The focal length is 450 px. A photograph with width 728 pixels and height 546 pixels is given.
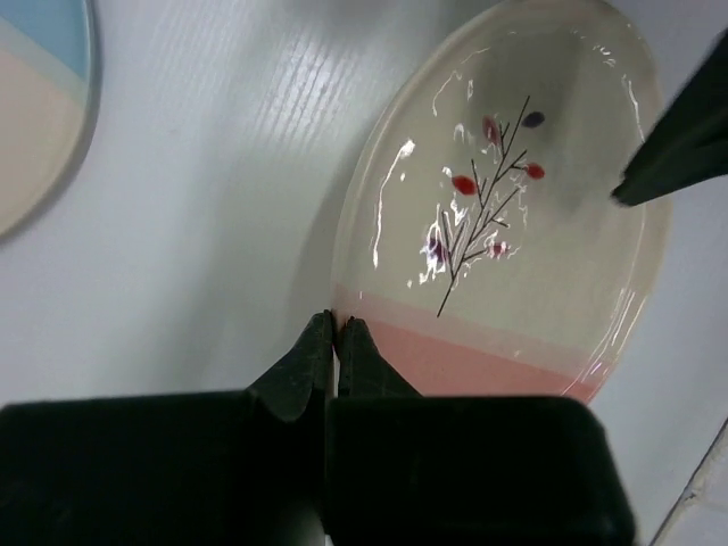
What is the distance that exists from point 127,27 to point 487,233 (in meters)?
0.173

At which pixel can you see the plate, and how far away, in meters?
[501, 228], 0.185 meters

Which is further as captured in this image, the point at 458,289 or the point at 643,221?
the point at 643,221

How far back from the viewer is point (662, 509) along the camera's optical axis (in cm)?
30.8

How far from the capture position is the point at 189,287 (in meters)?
0.216

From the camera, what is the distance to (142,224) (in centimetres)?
20.6

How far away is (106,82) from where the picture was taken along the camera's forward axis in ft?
0.621

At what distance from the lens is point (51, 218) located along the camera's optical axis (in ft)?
0.651

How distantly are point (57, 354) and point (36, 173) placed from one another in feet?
0.281

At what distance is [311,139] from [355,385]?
5.88 inches

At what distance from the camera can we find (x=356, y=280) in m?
0.162

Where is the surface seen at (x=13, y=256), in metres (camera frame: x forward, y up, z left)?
(0.199, 0.008, 0.161)

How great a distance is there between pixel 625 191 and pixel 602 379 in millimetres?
135

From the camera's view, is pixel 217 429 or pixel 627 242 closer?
pixel 217 429

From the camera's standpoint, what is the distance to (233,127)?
20.1 cm

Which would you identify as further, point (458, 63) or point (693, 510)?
point (693, 510)

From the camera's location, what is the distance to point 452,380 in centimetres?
19.3

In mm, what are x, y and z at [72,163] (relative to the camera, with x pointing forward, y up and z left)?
(193, 48, 129)
